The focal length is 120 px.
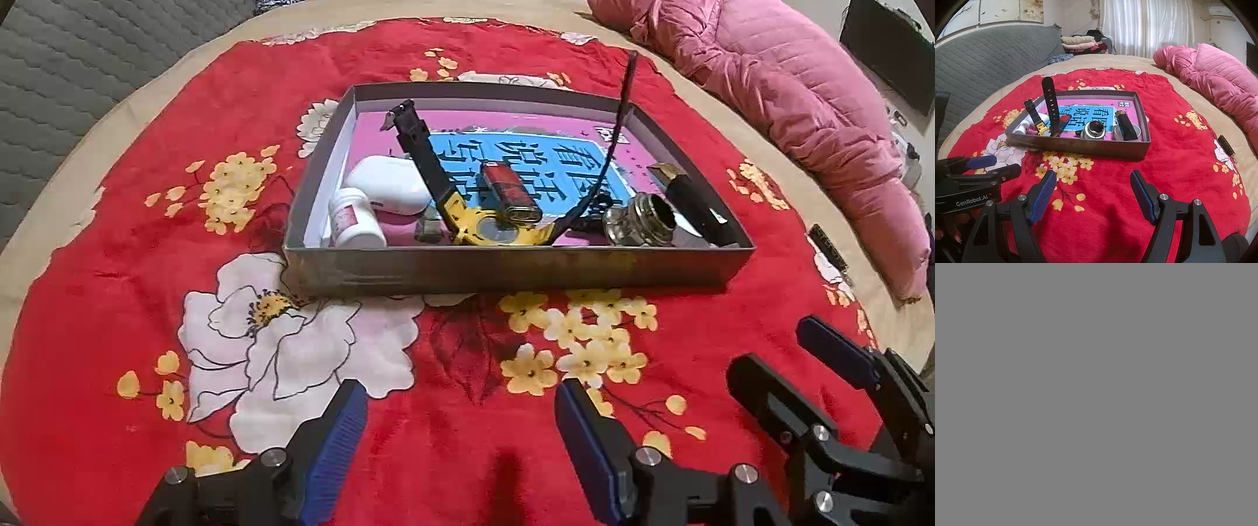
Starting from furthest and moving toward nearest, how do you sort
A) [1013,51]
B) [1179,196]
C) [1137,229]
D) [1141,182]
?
[1013,51] → [1179,196] → [1137,229] → [1141,182]

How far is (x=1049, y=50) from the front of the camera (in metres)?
1.192

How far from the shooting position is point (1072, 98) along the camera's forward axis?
392mm

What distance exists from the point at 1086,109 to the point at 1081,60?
3.344 feet

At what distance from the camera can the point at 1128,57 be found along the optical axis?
126.8cm

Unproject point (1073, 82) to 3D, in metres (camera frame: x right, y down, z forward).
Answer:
(-0.090, -0.238, 0.481)

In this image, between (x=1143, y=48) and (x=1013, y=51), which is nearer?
(x=1013, y=51)

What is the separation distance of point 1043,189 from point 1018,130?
0.678 feet

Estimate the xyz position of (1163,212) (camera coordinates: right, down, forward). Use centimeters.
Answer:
(4.2, 4.4, 5.7)

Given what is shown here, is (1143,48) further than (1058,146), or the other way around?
(1143,48)

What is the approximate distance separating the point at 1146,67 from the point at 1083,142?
0.954 meters

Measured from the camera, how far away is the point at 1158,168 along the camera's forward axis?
0.186 m

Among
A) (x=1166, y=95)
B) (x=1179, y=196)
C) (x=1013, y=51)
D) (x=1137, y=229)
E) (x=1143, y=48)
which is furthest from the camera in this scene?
(x=1143, y=48)

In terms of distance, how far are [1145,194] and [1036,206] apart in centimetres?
7.6

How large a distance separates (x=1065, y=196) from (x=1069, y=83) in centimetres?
45.0

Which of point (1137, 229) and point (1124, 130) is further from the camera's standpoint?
point (1124, 130)

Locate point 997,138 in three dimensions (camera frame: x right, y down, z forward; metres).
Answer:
(-0.257, 0.001, 0.258)

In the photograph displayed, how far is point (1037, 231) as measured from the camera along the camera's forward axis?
118mm

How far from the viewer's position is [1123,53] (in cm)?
224.0

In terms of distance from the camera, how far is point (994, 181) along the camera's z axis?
0.279 feet

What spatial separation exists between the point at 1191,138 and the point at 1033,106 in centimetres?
36.8

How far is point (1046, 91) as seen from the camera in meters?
0.156

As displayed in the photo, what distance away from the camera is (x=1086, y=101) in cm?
37.1
